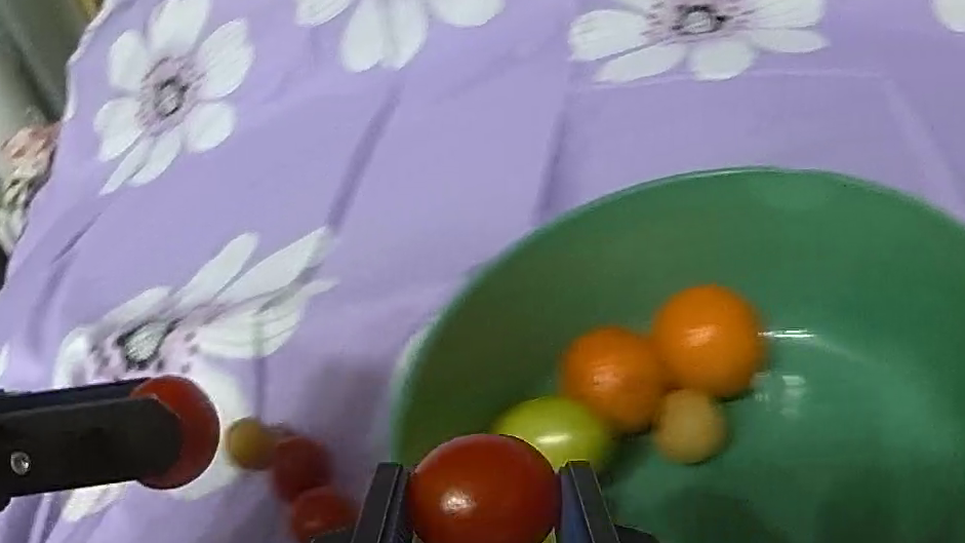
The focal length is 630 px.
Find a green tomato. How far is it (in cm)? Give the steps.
Pixel: (558, 426)
Endpoints: (516, 405), (607, 460)
Apparent span = √((607 − 516)² + (460 − 405)²) = 106 px
Physical span ≈ 3.8 cm
Distance = focal length × physical span / apparent span = 630 × 3.8 / 106 = 22.6 cm
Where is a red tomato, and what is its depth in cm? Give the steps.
Pixel: (484, 495)
Endpoints: (408, 499), (559, 499)
Apparent span = 559 − 408 = 151 px
Physical span ≈ 2.7 cm
Distance = focal length × physical span / apparent span = 630 × 2.7 / 151 = 11.3 cm
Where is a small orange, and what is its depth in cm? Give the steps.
Pixel: (706, 328)
Endpoints: (694, 389), (722, 288)
Apparent span = √((722 − 694)² + (389 − 288)²) = 105 px
Physical span ≈ 4.0 cm
Distance = focal length × physical span / apparent span = 630 × 4.0 / 105 = 24.0 cm
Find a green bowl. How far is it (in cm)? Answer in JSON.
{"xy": [894, 476], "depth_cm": 18.8}
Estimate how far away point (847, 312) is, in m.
0.221
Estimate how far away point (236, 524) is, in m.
0.269
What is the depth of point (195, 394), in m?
0.143
